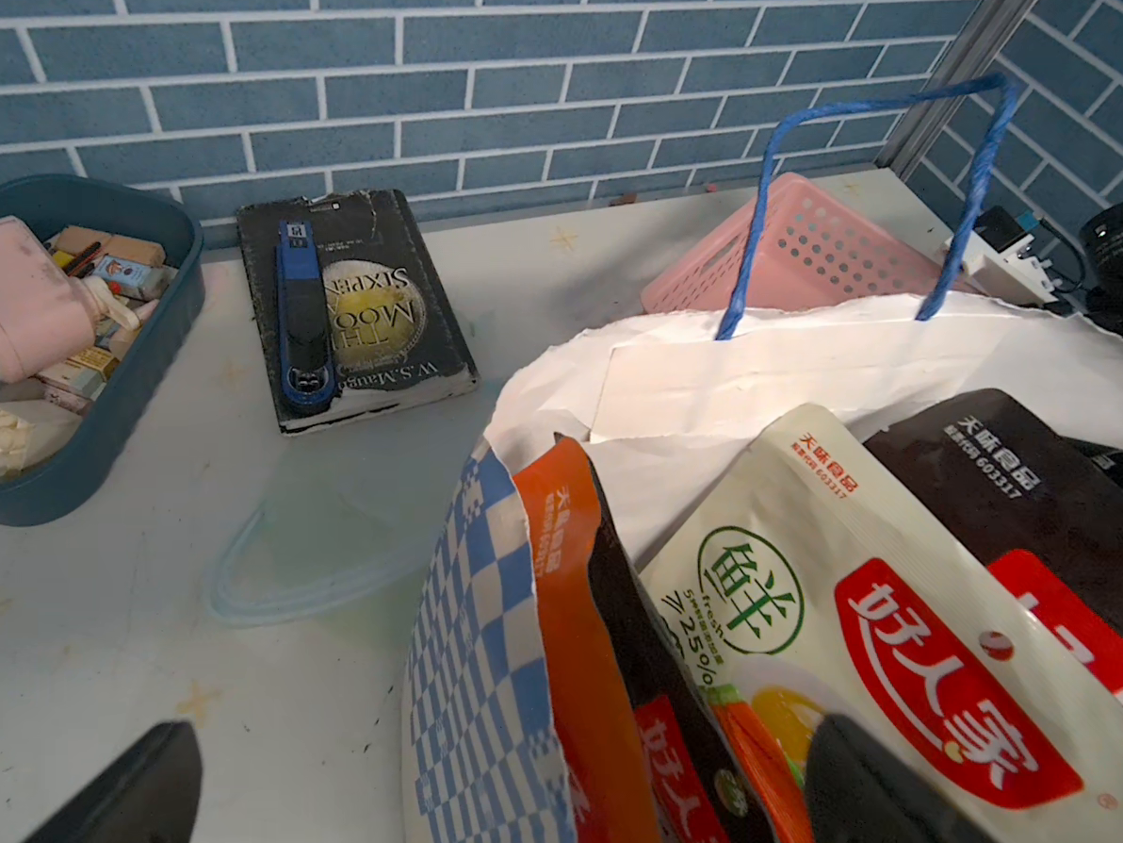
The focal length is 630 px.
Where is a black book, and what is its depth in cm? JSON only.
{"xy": [403, 362], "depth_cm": 47.7}
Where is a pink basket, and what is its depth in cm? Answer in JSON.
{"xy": [831, 260], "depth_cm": 57.1}
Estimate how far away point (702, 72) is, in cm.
61.1
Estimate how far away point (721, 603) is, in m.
0.270
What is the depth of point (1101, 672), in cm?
18.2
